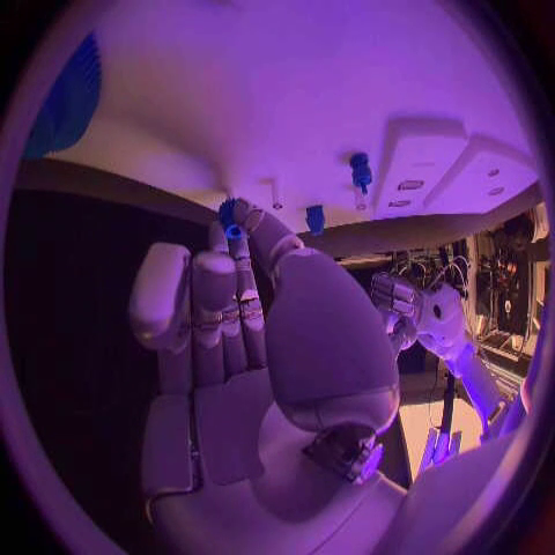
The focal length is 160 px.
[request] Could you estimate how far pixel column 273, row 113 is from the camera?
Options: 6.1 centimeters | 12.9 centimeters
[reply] 6.1 centimeters
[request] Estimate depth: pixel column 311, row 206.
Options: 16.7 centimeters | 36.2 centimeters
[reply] 16.7 centimeters
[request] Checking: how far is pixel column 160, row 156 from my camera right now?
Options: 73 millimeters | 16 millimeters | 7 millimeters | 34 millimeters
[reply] 73 millimeters
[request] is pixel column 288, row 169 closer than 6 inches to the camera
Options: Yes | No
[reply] Yes
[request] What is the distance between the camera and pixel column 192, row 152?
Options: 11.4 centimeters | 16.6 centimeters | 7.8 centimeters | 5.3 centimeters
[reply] 7.8 centimeters
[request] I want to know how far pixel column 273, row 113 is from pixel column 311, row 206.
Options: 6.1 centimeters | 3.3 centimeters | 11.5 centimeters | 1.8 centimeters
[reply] 11.5 centimeters
